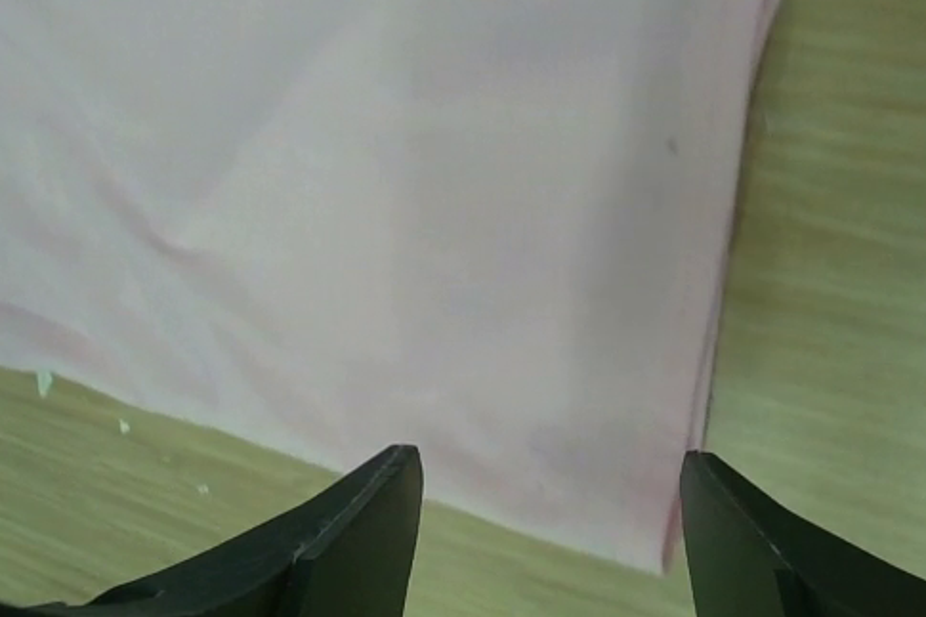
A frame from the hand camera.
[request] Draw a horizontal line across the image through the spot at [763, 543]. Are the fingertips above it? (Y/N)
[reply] Y.
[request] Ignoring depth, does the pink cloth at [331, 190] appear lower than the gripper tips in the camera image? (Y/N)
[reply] N.
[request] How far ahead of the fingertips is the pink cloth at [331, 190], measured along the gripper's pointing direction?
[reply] It's 0.128 m.
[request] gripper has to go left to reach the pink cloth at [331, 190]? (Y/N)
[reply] Y
